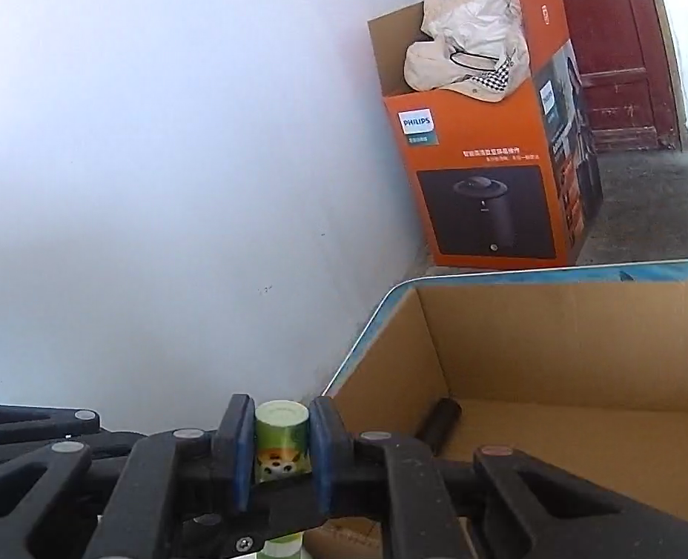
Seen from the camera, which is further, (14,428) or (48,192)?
(48,192)

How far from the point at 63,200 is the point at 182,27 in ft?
1.468

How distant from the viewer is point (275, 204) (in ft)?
4.006

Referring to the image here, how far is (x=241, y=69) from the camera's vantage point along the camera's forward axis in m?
1.137

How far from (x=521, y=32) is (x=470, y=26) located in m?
0.245

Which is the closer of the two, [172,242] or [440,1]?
[172,242]

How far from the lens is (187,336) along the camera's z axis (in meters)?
1.027

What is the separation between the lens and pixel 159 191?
0.977 metres

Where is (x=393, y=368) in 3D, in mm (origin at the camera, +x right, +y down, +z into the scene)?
(36, 65, 400)

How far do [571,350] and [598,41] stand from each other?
1.759 metres

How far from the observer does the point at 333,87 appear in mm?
1394

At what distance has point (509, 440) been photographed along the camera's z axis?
1.332 feet

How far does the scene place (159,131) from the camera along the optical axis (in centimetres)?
97.3

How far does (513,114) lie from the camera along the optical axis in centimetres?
122.7

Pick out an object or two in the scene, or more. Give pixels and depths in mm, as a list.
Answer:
- box (634, 339): 352 mm
- black cylinder (441, 422): 425 mm

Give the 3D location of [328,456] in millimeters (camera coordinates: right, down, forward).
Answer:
(-2, 33, 100)

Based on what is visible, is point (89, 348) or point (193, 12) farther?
point (193, 12)

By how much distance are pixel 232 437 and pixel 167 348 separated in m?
0.946
